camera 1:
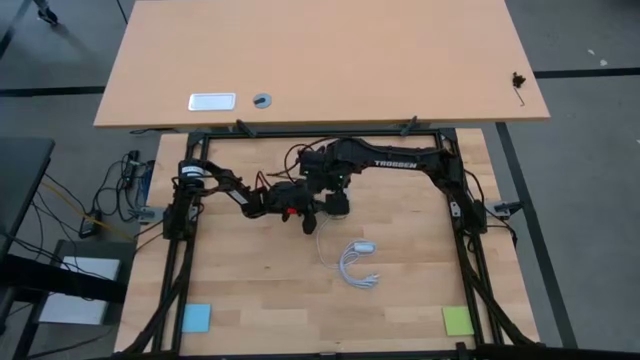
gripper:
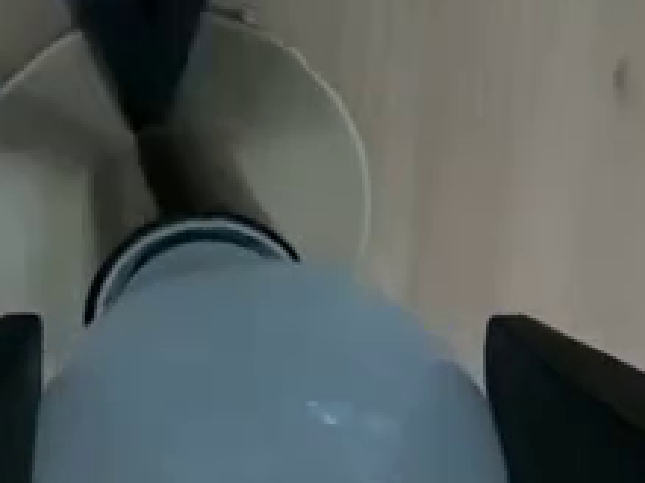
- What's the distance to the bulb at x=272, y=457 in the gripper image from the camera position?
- The estimated depth of the bulb at x=272, y=457 in the gripper image from the camera is 10.0 cm.
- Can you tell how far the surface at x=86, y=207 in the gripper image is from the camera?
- Relative to the camera, the surface at x=86, y=207 in the gripper image sits at a depth of 22.3 cm.
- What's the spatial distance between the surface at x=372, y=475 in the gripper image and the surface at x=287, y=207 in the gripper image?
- Between the surface at x=372, y=475 in the gripper image and the surface at x=287, y=207 in the gripper image, the distance is 14.2 cm.
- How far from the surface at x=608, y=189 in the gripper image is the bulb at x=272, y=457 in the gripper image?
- Taking depth into account, the bulb at x=272, y=457 in the gripper image and the surface at x=608, y=189 in the gripper image are 18.0 cm apart.
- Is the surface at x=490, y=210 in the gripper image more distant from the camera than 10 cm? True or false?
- true
